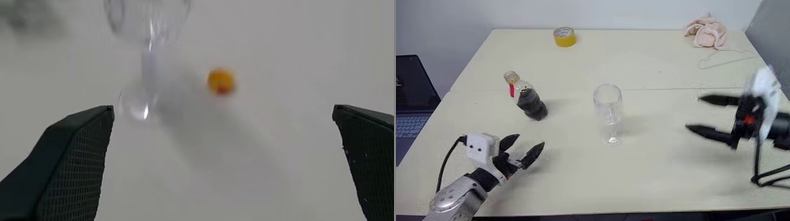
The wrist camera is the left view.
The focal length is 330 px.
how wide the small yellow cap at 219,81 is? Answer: approximately 3.1 centimetres
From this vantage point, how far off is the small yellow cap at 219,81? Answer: approximately 37.4 centimetres
